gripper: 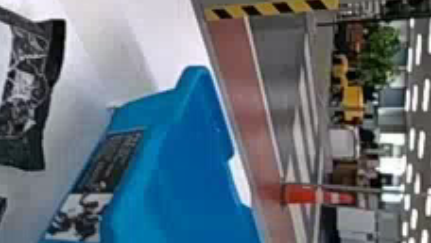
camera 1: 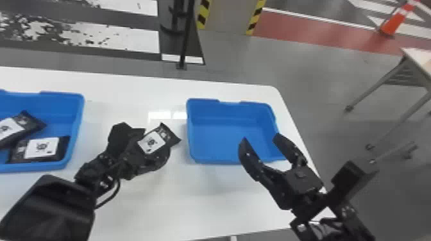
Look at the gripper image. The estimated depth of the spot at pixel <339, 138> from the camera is eight hundred fifty-four centimetres.
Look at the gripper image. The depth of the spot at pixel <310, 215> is six hundred eleven centimetres.
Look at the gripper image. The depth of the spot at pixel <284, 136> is five hundred seven centimetres.
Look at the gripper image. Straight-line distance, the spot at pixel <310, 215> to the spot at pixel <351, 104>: three hundred fifty-six centimetres.
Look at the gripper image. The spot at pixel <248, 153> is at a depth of three hundred seventy-one centimetres.
